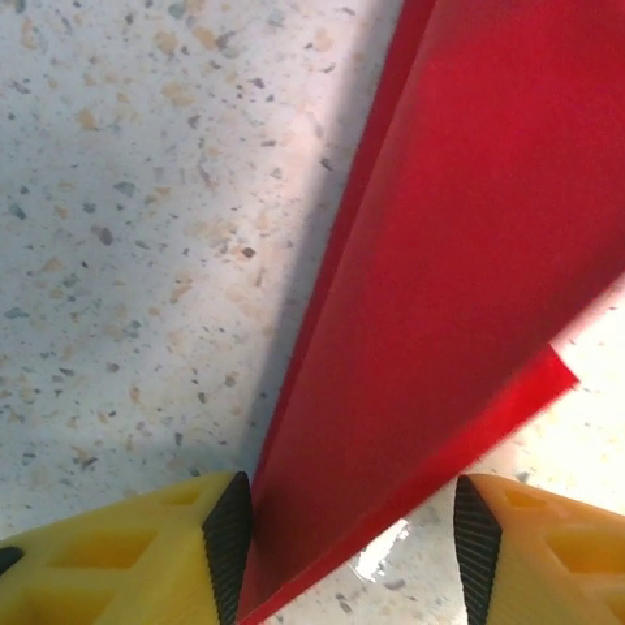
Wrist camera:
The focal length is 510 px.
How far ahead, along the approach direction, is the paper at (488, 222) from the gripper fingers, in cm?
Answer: 1.3 cm
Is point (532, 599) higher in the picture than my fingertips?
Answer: no
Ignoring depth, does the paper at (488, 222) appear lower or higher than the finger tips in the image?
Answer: higher
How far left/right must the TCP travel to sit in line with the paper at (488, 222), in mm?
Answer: 22 mm to the right
